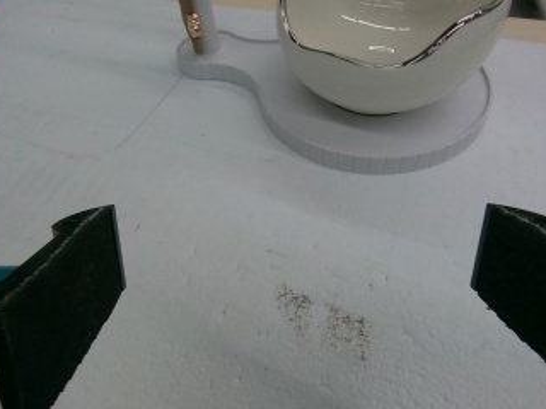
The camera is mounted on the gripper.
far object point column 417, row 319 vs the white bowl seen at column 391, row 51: the white bowl seen at column 391, row 51
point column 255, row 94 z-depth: 29.4 cm
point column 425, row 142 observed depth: 24.1 cm
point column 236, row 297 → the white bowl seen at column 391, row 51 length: 20.4 cm
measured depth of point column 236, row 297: 19.8 cm
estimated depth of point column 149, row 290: 20.3 cm
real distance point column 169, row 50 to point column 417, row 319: 31.4 cm
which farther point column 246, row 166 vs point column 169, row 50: point column 169, row 50
